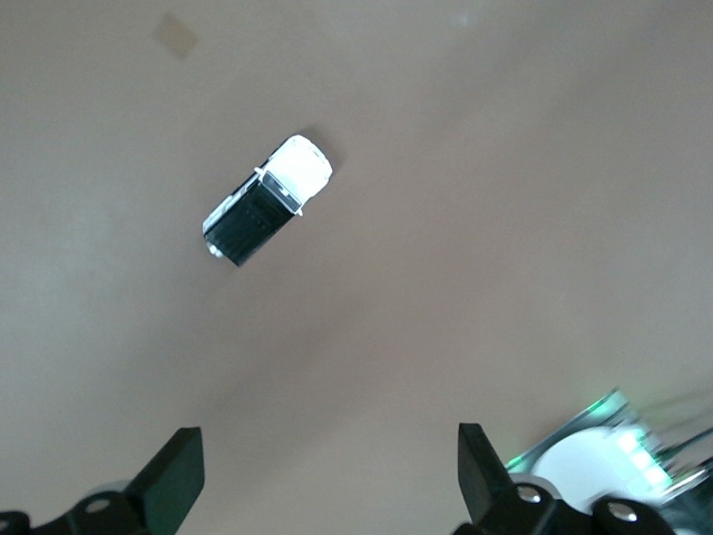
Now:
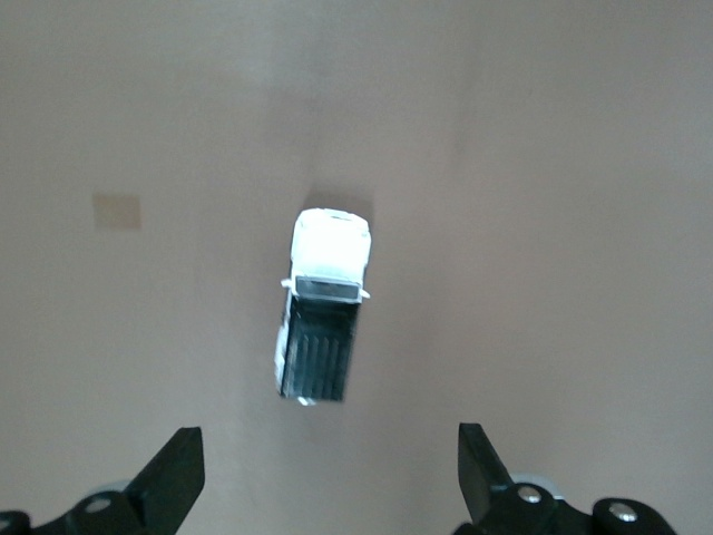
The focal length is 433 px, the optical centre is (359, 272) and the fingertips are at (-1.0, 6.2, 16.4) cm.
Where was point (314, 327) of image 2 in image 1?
[257, 209]
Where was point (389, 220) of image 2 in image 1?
[345, 180]
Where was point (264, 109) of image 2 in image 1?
[321, 54]
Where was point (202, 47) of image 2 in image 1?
out of view
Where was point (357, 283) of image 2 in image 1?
[300, 203]
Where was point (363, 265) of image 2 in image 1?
[310, 196]
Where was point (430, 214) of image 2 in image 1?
[371, 195]
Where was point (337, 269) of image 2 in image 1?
[293, 185]
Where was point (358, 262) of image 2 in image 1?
[309, 191]
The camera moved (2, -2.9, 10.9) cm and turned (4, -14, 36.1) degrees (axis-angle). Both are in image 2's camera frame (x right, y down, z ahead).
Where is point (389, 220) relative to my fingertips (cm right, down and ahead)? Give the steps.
Match in image 1: (345, 180)
Lens distortion: small, but the shift is too small to rely on once the turn is undone
Depth: about 30.8 cm
Right of the camera = (x - centre x) * depth / focal length = (389 - 359) * 30.8 / 433 = 2.1 cm
Down from the camera = (y - centre y) * depth / focal length = (220 - 272) * 30.8 / 433 = -3.7 cm
From the fingertips = (right, down, depth) - fingertips = (2.1, -3.7, 30.8) - (-1.0, 6.2, 16.4) = (3.1, -9.9, 14.4) cm
Between the fingers? no
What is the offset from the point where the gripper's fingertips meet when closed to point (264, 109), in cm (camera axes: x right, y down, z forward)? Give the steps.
Match in image 1: (321, 54)
Lens distortion: small
With the camera's turn undone = (321, 54) rotated by (-4, 14, -36.1) degrees = (314, 123)
Shift in x = 314 - 264 = 50 px
Pixels from centre = 314 - 359 = -45 px
Depth = (focal length * move right - pixels from centre * move ahead) / shift = (433 * 2 - (-45) * 10.9) / 50 = (866 - (-490.5)) / 50 = 1356.5 / 50 = 27.1 cm
Right of the camera = (x - centre x) * depth / focal length = (264 - 359) * 27.1 / 433 = -5.9 cm
Down from the camera = (y - centre y) * depth / focal length = (109 - 272) * 27.1 / 433 = -10.2 cm
From the fingertips = (right, down, depth) - fingertips = (-5.9, -10.2, 27.1) - (-1.0, 6.2, 16.4) = (-4.9, -16.4, 10.7) cm
Between the fingers? no
